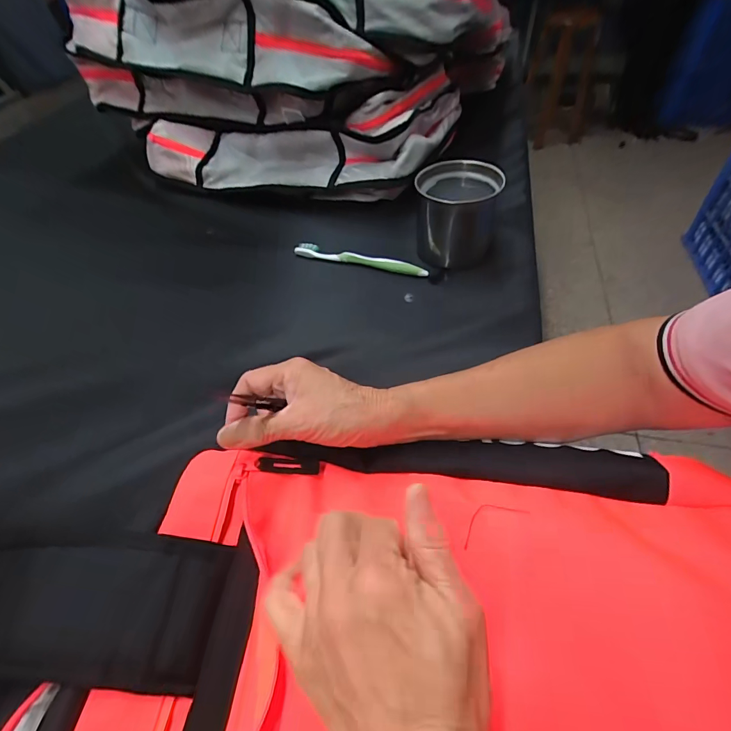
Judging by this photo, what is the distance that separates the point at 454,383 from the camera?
0.312 meters

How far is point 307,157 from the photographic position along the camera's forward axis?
0.604 metres

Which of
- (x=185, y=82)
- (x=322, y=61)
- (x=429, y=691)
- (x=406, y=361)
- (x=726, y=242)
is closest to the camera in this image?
(x=429, y=691)

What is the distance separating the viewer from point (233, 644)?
0.256m

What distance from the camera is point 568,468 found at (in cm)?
29.8

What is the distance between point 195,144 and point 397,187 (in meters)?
0.362

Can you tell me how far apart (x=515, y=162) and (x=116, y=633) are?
2.563 ft

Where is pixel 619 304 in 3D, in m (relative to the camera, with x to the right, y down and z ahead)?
(1.113, -0.268, 1.701)

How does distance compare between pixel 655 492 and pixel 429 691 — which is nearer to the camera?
pixel 429 691

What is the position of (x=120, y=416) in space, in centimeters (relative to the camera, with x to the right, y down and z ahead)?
(-25.1, 5.2, 39.7)

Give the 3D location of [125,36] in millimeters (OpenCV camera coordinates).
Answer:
(-359, -494, 582)

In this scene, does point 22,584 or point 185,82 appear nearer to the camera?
point 22,584

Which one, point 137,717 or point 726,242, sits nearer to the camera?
point 137,717

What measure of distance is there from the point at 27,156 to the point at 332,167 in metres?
0.631

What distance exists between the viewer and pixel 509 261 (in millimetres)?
509

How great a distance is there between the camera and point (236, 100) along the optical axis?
60.1 cm

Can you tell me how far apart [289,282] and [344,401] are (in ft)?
0.874

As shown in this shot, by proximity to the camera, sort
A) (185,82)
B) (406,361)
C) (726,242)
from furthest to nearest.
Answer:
(726,242)
(185,82)
(406,361)

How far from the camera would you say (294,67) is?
530 millimetres

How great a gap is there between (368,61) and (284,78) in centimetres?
12.3

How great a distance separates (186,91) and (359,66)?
0.963ft

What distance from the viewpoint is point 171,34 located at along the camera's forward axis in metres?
0.564

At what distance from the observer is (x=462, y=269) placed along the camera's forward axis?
50.3 cm
